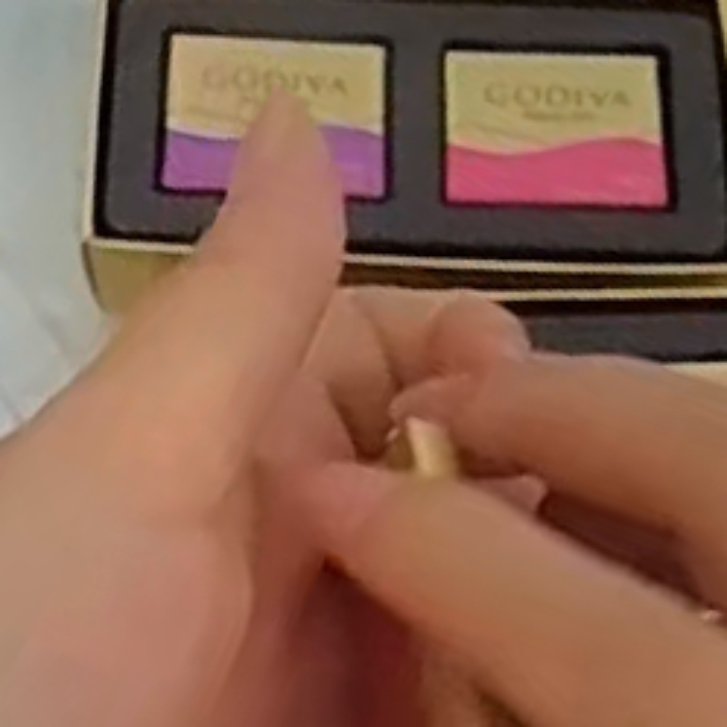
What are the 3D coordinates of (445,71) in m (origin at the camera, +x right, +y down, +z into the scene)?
(0.015, -0.053, 0.308)

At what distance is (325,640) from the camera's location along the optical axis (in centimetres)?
20.7

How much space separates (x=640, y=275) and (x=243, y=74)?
7.9cm

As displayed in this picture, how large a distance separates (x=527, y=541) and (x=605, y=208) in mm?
150

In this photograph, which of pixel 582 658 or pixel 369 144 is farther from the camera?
pixel 369 144

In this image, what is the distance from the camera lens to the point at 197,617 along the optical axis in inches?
6.61

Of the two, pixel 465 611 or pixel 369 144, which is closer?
pixel 465 611

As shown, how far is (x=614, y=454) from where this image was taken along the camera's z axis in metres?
0.17

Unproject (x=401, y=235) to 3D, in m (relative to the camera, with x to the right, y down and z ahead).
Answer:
(0.007, -0.022, 0.296)

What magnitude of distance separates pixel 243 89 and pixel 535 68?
2.09 inches

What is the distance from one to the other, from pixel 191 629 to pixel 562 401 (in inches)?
1.77

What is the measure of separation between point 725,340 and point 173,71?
10.8cm

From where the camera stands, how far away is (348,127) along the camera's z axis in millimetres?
303

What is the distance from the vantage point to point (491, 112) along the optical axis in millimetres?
305

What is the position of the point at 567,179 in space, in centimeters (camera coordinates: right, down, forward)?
(3.6, -3.2, 30.2)

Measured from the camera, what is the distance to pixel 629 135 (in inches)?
12.04

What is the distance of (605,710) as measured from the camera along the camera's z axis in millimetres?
156

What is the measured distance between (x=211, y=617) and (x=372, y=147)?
0.15 metres

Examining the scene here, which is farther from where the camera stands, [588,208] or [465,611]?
[588,208]

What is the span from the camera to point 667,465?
0.17 metres

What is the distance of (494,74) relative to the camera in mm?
309
